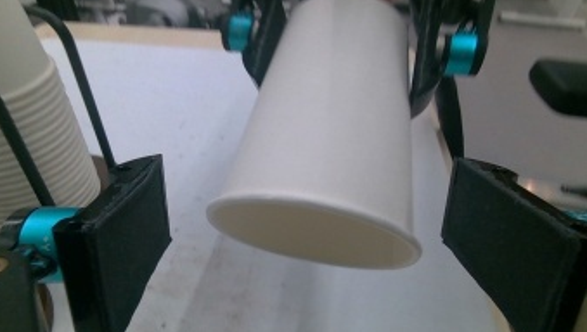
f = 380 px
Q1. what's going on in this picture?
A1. a white cup is held upside down by black and teal gripper parts above a pale work surface, with a stack of similar cups off to the left.

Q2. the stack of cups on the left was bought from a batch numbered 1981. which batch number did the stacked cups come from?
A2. the stacked cups came from batch 1981.

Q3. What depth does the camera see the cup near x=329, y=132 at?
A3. About 0.110 metres.

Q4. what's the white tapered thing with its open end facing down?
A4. it's a plain white cup, held upside down.

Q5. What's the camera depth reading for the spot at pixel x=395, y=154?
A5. Around 0.116 metres.

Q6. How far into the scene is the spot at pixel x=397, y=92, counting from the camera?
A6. 0.132 metres or so.

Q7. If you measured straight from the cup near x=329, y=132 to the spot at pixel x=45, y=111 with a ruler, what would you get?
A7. Approximately 0.171 metres.

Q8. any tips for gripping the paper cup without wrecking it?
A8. squeeze gently around the sides

